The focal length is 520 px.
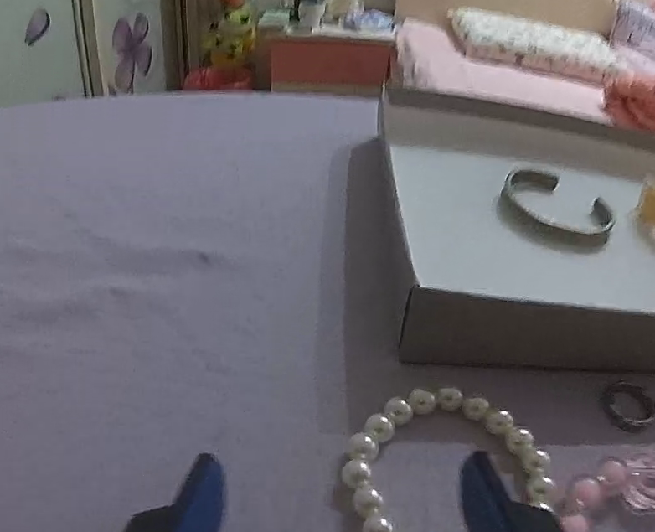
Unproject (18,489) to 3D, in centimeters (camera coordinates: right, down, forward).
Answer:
(-9.7, 6.5, 12.8)

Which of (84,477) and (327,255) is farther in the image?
(327,255)

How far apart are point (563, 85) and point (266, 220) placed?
156.6cm

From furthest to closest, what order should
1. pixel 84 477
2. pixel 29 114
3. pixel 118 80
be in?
pixel 118 80 → pixel 29 114 → pixel 84 477

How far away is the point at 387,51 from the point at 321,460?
1769mm

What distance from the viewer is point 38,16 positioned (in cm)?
96.5

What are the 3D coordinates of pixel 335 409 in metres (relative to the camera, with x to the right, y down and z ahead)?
(0.002, 0.046, 0.160)

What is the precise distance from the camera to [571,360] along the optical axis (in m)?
0.172

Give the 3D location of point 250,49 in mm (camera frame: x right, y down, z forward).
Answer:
(-295, -833, 1838)

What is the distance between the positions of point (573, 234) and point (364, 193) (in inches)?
4.32

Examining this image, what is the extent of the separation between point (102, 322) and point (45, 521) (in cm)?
8.4

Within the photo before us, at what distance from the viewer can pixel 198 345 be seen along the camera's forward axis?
0.180m

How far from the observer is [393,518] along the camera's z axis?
130 millimetres

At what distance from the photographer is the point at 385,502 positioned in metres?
0.135

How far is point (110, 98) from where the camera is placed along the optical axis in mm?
389

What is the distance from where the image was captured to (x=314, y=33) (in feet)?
5.541

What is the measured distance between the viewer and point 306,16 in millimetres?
1742

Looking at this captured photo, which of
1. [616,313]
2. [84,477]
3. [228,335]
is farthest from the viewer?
[228,335]

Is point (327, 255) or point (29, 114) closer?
point (327, 255)

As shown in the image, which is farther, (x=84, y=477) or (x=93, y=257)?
(x=93, y=257)

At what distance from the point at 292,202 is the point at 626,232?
18.7 centimetres

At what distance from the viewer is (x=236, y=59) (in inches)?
73.19

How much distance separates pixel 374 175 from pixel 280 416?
166 mm
